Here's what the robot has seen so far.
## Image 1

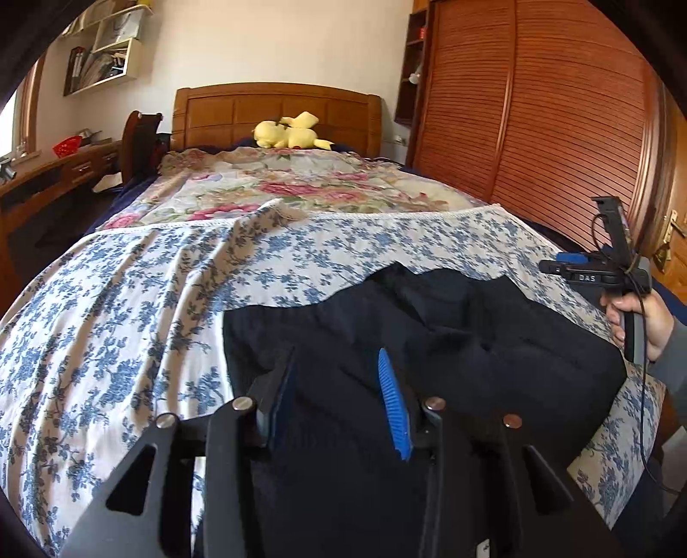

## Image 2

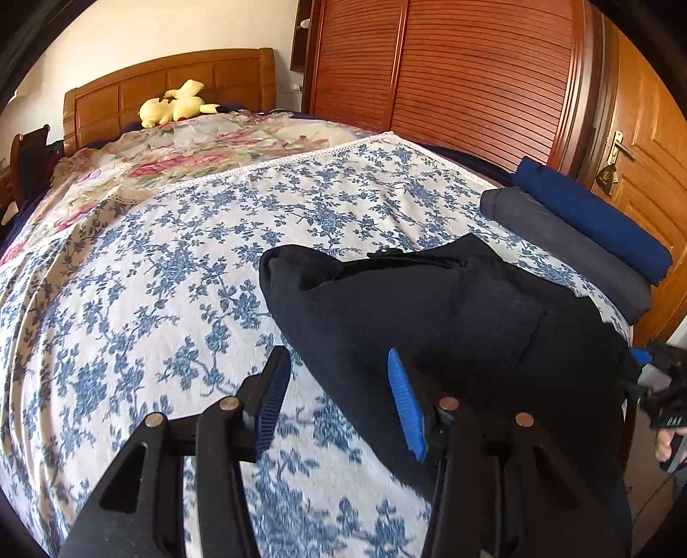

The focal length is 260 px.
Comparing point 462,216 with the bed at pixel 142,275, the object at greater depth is point 462,216.
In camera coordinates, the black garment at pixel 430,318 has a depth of 0.16 metres.
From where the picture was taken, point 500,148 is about 0.63 metres away.
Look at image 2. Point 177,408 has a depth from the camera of 0.16 metres.
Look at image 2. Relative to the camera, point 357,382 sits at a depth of 0.14 metres.
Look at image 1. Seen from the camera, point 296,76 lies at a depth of 1.36 metres.
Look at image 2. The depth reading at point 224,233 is 0.35 metres.
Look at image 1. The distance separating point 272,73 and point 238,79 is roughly 0.23 metres.
